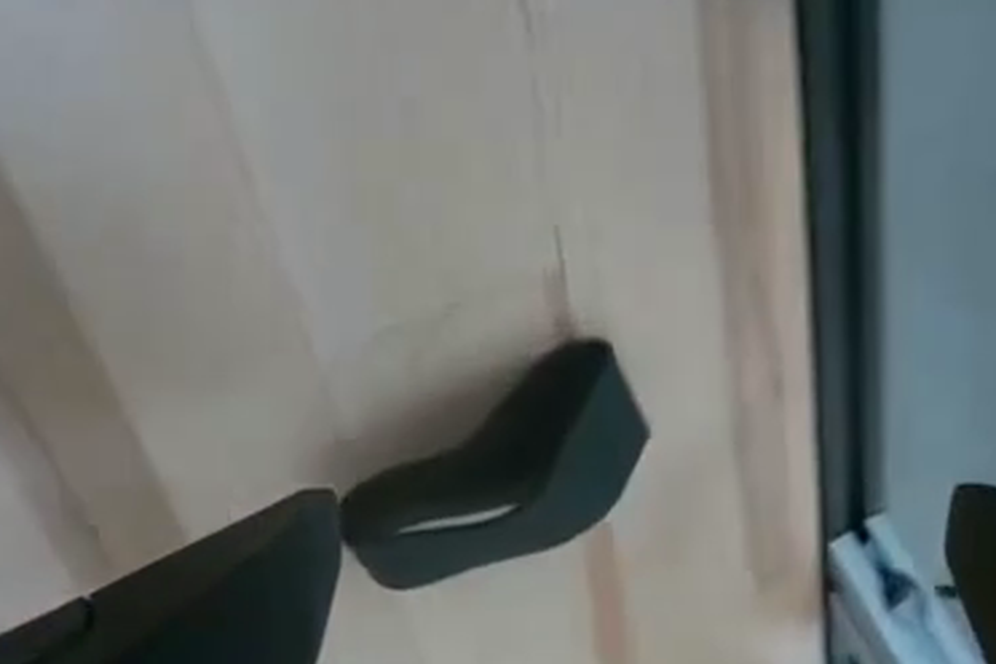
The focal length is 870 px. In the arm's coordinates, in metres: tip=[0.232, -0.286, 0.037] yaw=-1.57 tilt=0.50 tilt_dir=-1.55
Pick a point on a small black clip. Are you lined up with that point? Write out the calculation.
Small black clip: at (499, 464)
Where the gripper would land: (485, 390)
Error right in the picture ≈ -0.002 m
Error up in the picture ≈ -0.011 m
Picture right, in the arm's axes = (cos(yaw), sin(yaw)) = (cos(-1.57), sin(-1.57)) = (0.001, -1.000)
Picture up, in the arm's axes = (-sin(yaw), cos(yaw)) = (1.000, 0.001)
Move = error right × picture right + error up × picture up = -0.002 × (0.001, -1.000) + (-0.011) × (1.000, 0.001) = (-0.011, 0.002) m
New position = tip + move = (0.232, -0.286) + (-0.011, 0.002) = (0.221, -0.284) m
Distance to move = √((-0.011)² + 0.002²) = 0.011 m
Lined up (within 0.02 m)? 0.011 < 0.02, so yes
